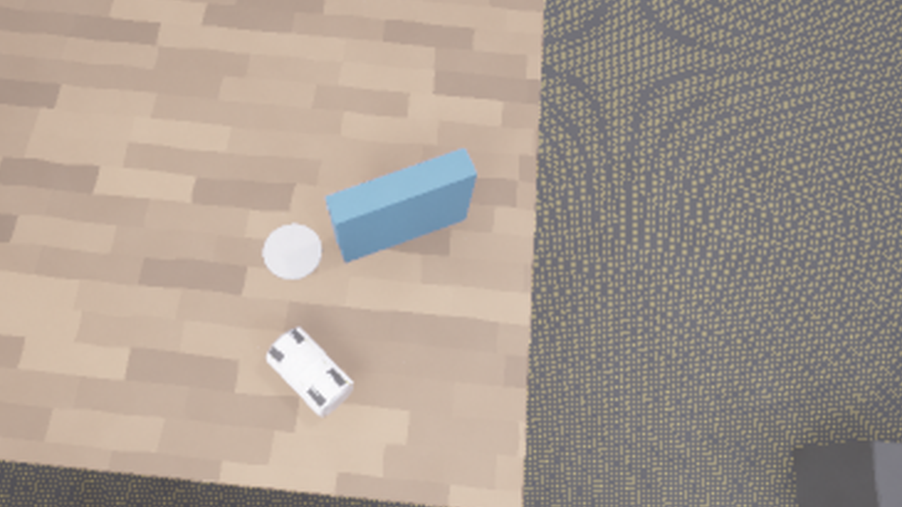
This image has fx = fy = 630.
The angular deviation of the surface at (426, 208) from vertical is 0°.
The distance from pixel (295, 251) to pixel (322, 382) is 23.3 centimetres.
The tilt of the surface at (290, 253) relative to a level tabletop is 0°.
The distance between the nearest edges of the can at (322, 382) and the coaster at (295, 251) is 9.1 centimetres.
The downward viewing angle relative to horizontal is 69°.
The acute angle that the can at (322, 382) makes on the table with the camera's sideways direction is 44°.
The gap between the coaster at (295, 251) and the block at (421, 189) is 2.5 centimetres.
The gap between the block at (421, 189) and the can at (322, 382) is 12.8 centimetres.
